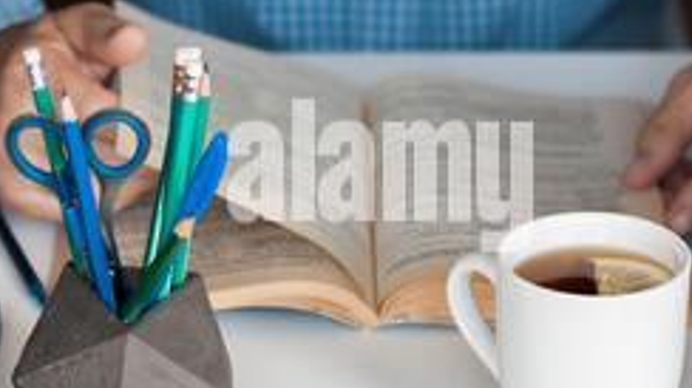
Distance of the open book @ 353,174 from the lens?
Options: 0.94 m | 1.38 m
1.38 m

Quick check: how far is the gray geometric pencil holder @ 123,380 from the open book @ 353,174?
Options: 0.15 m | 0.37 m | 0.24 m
0.24 m

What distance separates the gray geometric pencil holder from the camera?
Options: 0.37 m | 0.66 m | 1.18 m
1.18 m

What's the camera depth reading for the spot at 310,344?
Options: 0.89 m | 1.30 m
1.30 m

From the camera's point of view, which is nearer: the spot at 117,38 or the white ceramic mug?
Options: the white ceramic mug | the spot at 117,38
the white ceramic mug

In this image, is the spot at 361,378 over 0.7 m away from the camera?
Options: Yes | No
Yes

